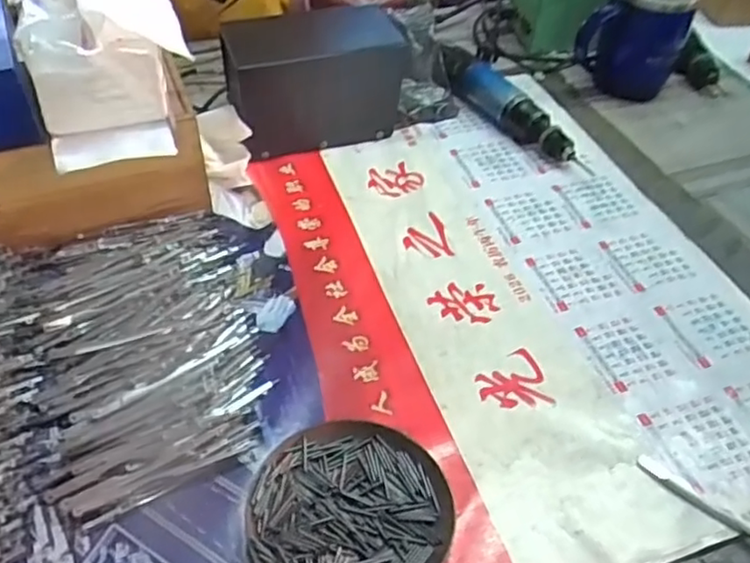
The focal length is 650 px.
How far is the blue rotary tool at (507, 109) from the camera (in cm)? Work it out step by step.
Opposite edges: (442, 56), (594, 174)
Physical span across the line of sight ≈ 19.9 cm
Span in pixels = √((594 − 442)² + (174 − 56)²) = 192 px
Depth = focal length × physical span / span in pixels = 650 × 19.9 / 192 = 67.4 cm
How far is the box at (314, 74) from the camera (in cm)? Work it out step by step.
Opposite edges: (226, 84), (409, 56)
Physical span across the line of sight ≈ 18.0 cm
Span in pixels = √((409 − 226)² + (84 − 56)²) = 185 px
Depth = focal length × physical span / span in pixels = 650 × 18.0 / 185 = 63.2 cm
